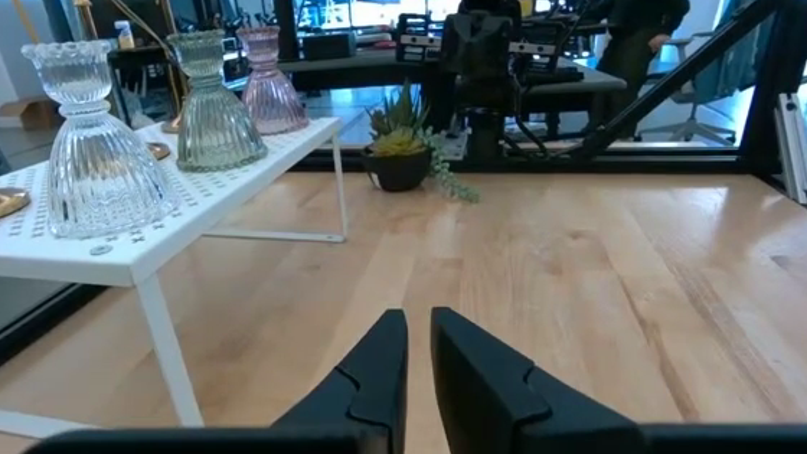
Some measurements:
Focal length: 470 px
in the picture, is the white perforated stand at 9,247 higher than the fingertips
yes
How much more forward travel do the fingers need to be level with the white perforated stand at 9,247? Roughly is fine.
approx. 0.12 m
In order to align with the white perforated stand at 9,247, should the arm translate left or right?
left
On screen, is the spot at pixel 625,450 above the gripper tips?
no
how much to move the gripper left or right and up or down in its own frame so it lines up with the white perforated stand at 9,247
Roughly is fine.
0.19 m to the left, 0.03 m down
